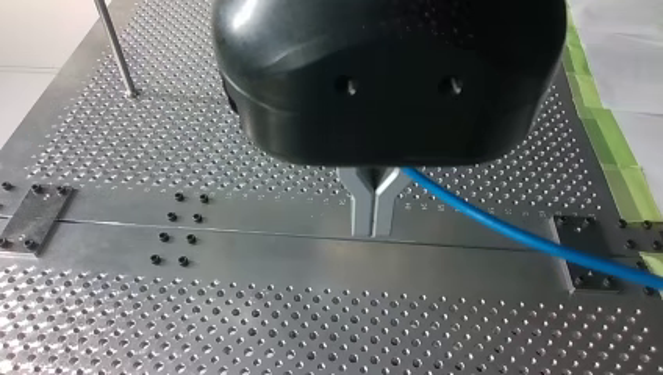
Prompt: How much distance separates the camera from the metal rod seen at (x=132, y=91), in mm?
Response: About 695 mm from the camera.

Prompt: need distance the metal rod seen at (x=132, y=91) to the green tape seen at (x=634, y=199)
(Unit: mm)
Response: Straight line: 692 mm.

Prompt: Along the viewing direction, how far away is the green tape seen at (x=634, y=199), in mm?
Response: About 589 mm from the camera.

